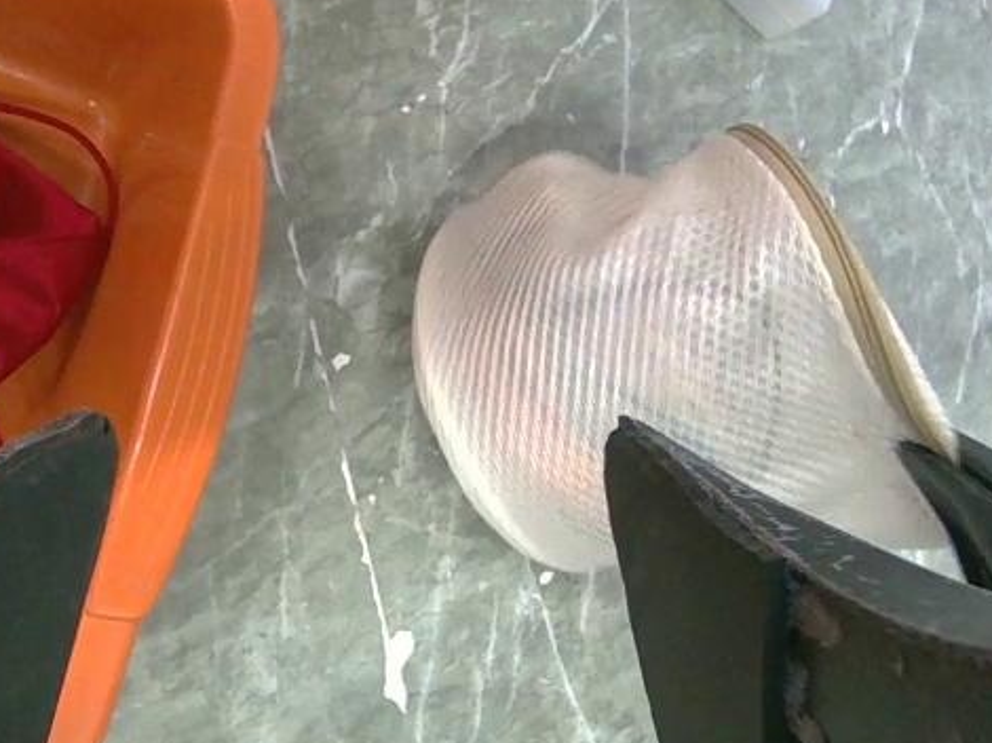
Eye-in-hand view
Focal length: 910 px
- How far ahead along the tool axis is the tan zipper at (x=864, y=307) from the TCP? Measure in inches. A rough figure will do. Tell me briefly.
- 4 inches in the pointing direction.
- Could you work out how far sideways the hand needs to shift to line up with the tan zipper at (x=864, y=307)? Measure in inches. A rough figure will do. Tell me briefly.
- My estimate is 6 inches to the right.
